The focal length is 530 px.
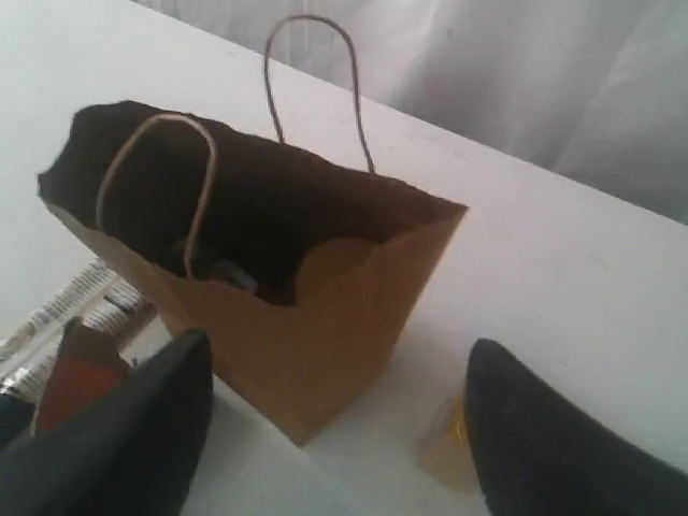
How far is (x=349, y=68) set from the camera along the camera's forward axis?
2.761 ft

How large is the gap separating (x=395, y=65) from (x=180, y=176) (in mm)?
451

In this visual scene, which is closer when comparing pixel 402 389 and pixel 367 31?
pixel 402 389

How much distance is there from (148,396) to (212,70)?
32.03 inches

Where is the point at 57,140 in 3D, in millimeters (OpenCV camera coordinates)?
(-391, -128, 733)

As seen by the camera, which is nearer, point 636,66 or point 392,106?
point 636,66

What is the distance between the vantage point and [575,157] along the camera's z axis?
2.574ft

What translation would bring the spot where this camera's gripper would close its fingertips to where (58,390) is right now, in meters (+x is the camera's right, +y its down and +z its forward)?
(-0.198, 0.078, 0.254)

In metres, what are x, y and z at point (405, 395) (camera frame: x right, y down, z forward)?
(0.065, 0.166, 0.547)

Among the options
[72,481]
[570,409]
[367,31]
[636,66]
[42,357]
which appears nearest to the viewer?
[72,481]

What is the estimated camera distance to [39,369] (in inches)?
19.31

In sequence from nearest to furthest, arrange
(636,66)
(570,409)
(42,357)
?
(570,409) < (42,357) < (636,66)

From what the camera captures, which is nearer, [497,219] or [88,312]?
[88,312]

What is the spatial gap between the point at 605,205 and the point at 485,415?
0.68 meters

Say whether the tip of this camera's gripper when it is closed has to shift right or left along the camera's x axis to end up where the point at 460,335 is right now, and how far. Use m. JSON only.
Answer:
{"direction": "right", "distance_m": 0.131}

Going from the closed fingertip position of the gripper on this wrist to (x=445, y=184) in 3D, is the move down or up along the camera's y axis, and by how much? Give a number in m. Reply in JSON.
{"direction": "up", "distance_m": 0.098}

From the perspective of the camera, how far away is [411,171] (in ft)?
2.37

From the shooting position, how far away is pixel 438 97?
809mm

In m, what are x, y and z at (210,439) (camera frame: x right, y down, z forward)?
(-0.128, 0.198, 0.514)

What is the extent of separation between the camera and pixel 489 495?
104mm

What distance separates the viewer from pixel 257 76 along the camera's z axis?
0.82 meters

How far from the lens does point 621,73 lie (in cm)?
66.2

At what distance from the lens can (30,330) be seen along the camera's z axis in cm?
53.6

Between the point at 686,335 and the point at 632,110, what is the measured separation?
0.29m

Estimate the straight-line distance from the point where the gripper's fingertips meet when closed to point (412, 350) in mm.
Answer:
470

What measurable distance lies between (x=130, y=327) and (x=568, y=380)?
0.46 metres

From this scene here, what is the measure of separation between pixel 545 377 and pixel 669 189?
382 mm
